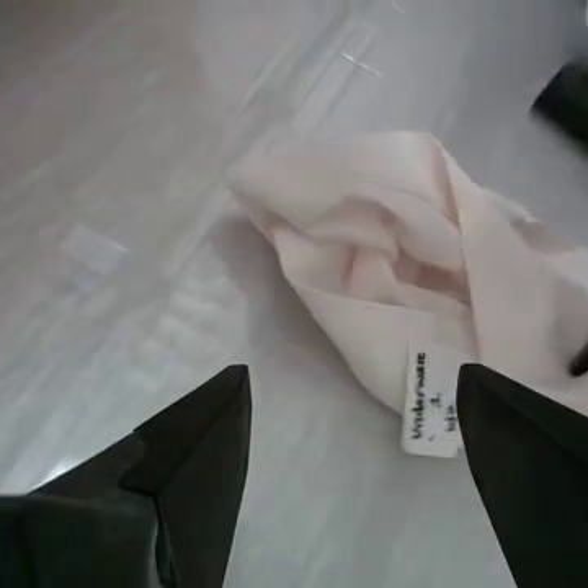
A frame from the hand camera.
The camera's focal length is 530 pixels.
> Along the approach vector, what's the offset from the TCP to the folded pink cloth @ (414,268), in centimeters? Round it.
17 cm
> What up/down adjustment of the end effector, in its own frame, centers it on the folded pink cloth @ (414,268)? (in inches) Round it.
Down: 1 in
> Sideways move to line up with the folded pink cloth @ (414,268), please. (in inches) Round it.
Right: 2 in
